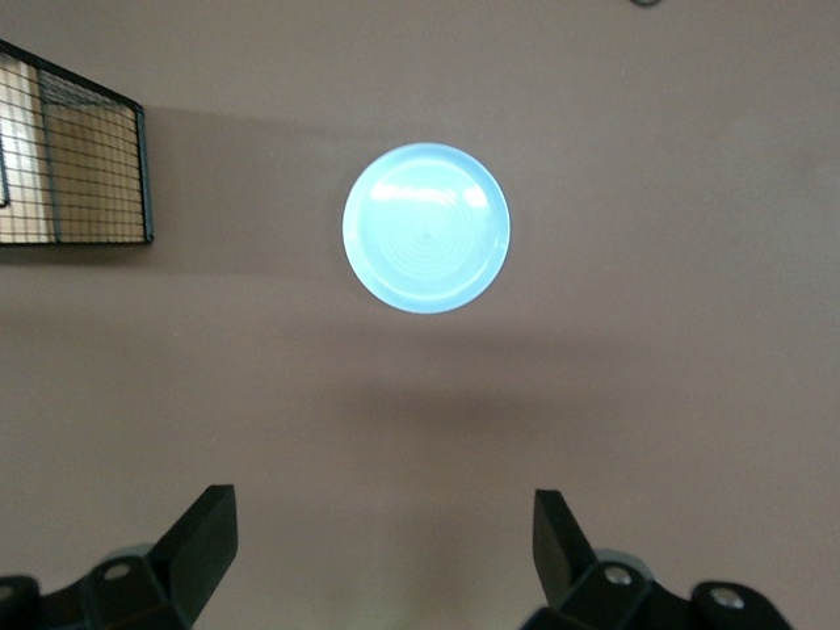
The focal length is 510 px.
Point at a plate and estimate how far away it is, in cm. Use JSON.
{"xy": [427, 219], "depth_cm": 57.1}
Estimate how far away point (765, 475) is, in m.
0.61
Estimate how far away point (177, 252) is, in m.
0.60
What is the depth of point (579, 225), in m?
0.57
